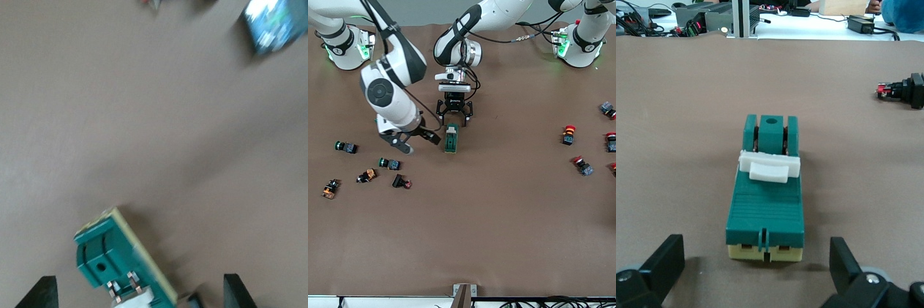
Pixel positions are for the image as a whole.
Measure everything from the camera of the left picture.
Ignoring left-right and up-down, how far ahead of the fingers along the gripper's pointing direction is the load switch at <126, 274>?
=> 8.5cm.
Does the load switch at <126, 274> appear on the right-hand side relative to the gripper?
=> No.
